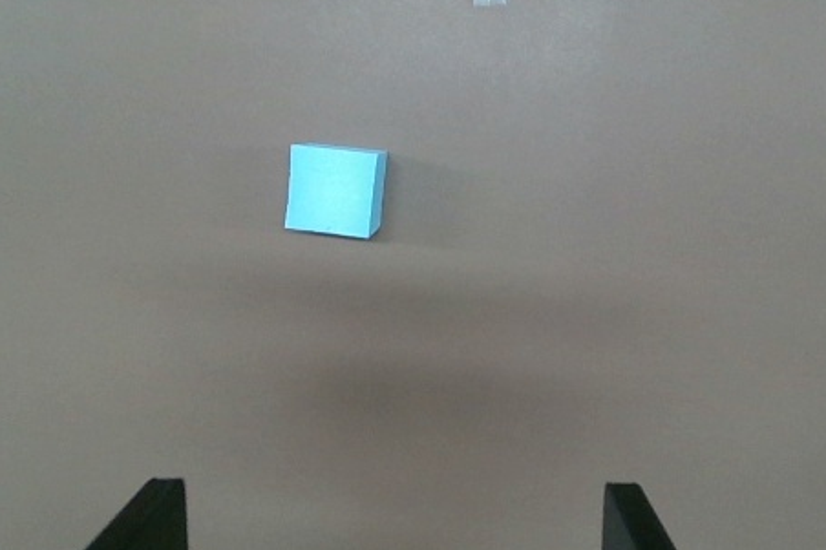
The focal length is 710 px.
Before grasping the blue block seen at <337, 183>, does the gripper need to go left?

Yes.

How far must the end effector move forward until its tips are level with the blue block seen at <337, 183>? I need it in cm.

About 36.0 cm.

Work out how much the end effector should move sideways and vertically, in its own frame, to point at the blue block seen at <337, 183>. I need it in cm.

Left 6.7 cm and up 6.4 cm.

